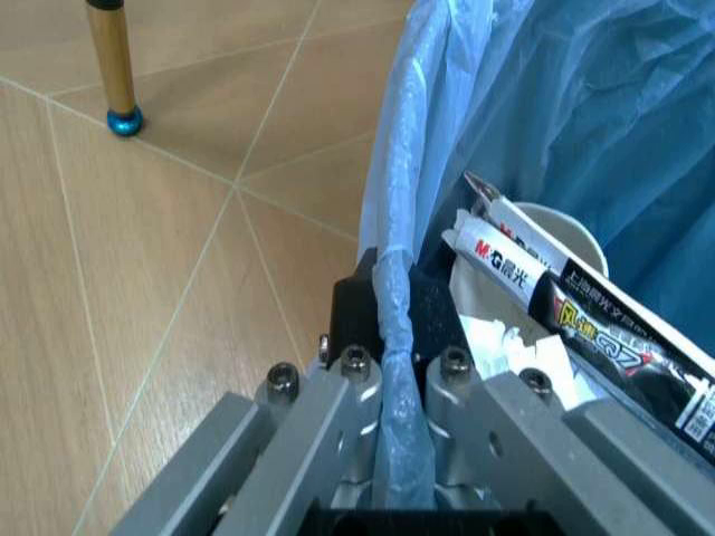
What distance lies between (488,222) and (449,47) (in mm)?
72

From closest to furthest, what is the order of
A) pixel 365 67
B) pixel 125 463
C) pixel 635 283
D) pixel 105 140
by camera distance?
pixel 635 283, pixel 125 463, pixel 105 140, pixel 365 67

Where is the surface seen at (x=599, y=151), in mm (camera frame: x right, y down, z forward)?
(131, -48, 193)

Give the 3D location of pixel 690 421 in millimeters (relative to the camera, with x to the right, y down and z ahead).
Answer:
(119, 40, 128)

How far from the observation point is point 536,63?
16.9 centimetres

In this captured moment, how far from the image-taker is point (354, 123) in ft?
1.40

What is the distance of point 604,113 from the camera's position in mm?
184

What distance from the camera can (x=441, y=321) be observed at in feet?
0.37

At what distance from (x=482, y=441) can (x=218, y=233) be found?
31.2 centimetres

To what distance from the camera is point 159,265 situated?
1.052 ft

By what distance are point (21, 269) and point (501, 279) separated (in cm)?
36.6

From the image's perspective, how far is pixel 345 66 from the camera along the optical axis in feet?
1.51

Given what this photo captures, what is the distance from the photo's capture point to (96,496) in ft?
0.82

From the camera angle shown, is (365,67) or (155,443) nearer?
(155,443)

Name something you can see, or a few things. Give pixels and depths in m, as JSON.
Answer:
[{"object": "dark printed tube", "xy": [625, 348], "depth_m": 0.137}, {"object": "white printed tube", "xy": [505, 264], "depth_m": 0.169}]

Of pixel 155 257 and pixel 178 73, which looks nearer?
pixel 155 257

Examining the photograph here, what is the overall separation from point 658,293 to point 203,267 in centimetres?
33.4

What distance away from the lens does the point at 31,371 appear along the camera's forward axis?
0.27m
